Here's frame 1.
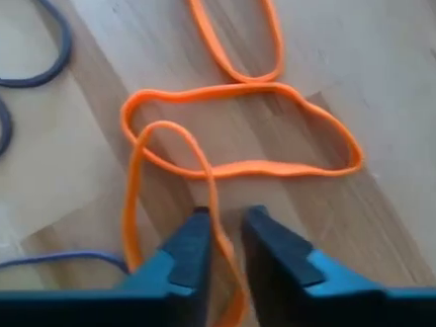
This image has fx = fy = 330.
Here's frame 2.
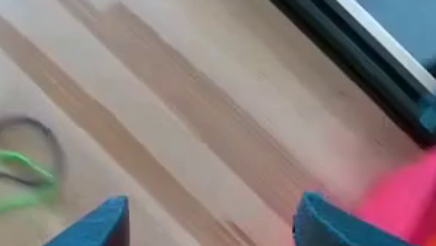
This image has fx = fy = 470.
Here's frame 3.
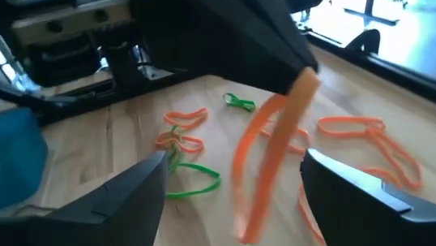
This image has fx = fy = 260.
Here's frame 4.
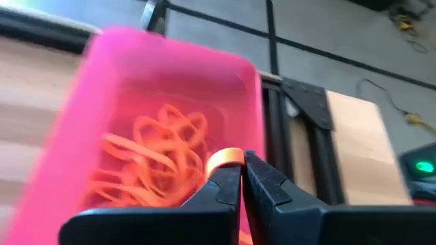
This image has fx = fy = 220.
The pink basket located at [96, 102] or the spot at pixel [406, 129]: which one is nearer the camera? the pink basket located at [96, 102]
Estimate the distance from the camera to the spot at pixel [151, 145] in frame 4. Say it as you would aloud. seven inches
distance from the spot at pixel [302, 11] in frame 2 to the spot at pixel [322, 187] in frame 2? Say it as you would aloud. four inches
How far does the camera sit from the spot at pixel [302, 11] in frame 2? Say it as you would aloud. eleven inches
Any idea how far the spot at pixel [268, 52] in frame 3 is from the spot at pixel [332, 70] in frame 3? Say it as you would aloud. sixteen inches
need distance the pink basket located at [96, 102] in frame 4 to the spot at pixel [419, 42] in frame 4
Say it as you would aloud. one hundred forty-three inches
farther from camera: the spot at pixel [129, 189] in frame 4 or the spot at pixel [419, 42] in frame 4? the spot at pixel [419, 42] in frame 4
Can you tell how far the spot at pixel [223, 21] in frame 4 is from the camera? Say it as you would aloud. sixty-seven inches
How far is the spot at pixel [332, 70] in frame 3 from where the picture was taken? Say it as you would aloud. seventeen inches
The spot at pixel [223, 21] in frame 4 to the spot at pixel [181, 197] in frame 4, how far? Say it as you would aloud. sixty-eight inches
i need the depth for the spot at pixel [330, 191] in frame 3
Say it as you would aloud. three inches
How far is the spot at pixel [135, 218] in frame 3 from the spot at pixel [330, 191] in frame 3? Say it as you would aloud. two inches
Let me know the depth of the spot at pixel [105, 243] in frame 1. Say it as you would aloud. four inches
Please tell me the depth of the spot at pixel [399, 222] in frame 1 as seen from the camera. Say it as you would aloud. four inches
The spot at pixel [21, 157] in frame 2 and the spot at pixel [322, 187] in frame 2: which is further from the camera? the spot at pixel [322, 187] in frame 2
